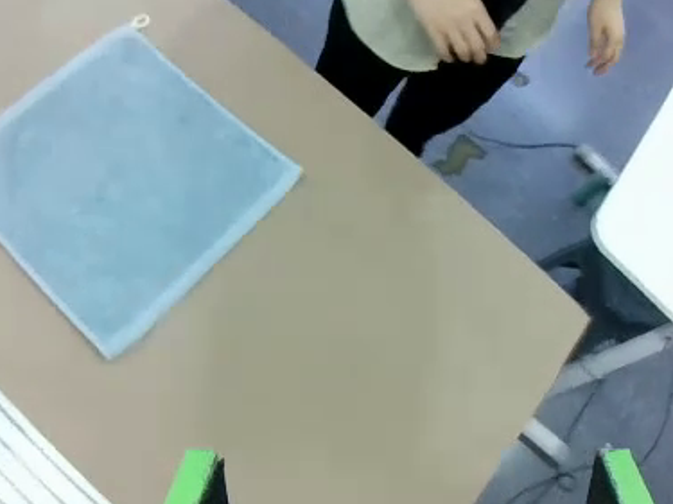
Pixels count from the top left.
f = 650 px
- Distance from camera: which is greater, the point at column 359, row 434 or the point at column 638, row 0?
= point at column 638, row 0
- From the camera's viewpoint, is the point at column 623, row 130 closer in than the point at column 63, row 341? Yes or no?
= No.
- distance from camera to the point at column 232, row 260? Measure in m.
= 0.776
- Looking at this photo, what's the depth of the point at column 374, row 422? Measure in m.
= 0.741
